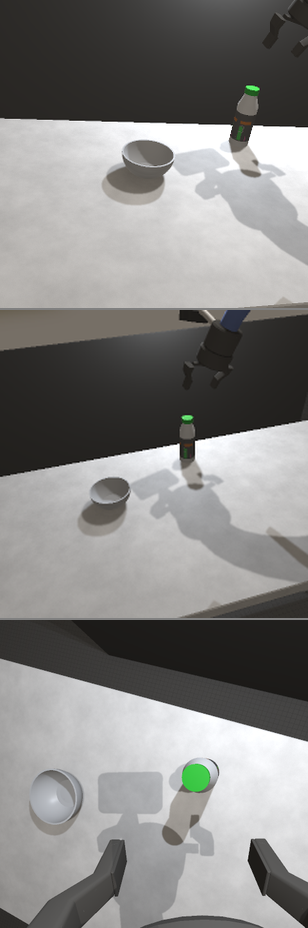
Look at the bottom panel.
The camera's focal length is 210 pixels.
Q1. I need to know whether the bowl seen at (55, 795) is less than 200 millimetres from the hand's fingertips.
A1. no

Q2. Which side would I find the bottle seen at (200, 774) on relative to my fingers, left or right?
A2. With the gripper as reference, the bottle seen at (200, 774) sits to the right.

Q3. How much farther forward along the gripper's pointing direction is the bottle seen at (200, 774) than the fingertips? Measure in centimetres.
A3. Only counting the approach direction, the bottle seen at (200, 774) is forward of the fingertip plane by 10.2 centimetres.

